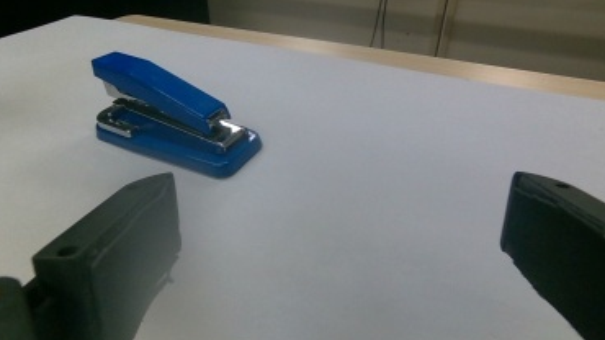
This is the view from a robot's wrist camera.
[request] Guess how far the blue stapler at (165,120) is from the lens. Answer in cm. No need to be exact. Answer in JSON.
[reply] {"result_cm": 25}
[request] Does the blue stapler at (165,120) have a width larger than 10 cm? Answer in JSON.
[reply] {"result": false}
